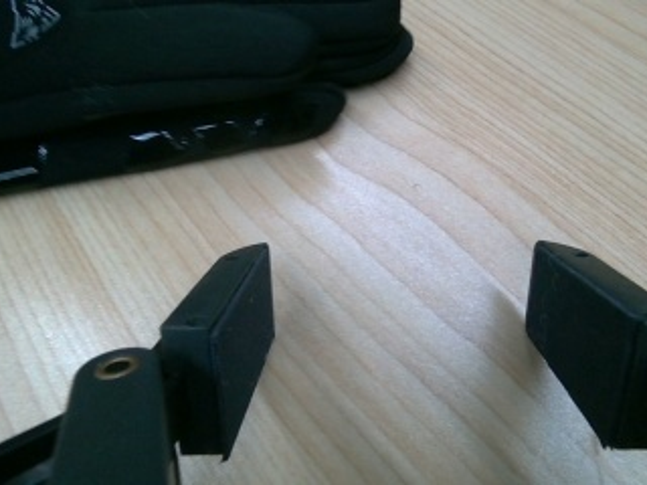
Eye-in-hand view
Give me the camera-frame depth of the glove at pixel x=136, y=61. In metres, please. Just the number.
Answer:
0.125
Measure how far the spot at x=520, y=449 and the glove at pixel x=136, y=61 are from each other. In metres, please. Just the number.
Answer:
0.138
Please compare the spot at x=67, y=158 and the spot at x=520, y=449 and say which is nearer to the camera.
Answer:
spot at x=520, y=449
